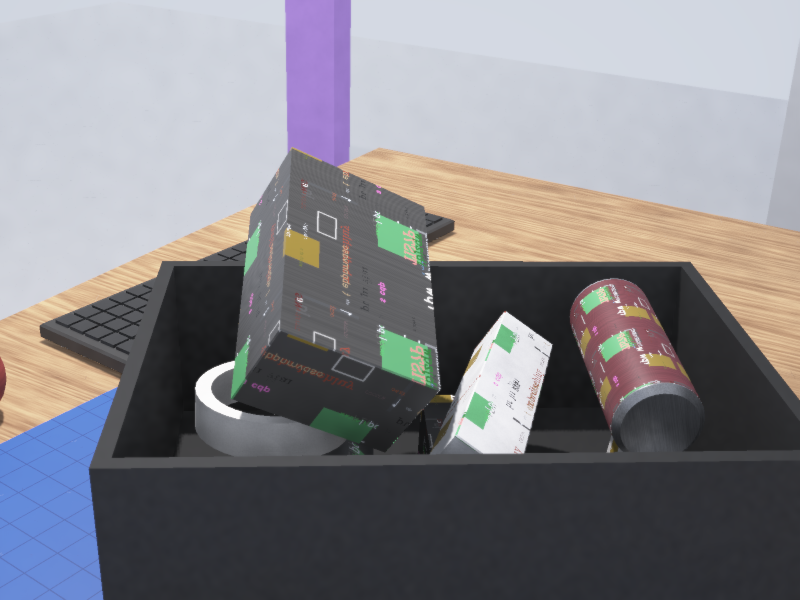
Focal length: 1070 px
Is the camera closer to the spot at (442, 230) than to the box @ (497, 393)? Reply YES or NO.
NO.
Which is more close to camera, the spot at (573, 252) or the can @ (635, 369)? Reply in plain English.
In the comparison between the spot at (573, 252) and the can @ (635, 369), the closer to the camera is the can @ (635, 369).
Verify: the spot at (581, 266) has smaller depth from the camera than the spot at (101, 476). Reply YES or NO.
NO.
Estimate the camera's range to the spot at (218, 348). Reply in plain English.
Along the camera's viewing axis, the spot at (218, 348) is 777 millimetres out.
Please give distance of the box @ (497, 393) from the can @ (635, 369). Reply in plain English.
Between the box @ (497, 393) and the can @ (635, 369), the distance is 83 millimetres.
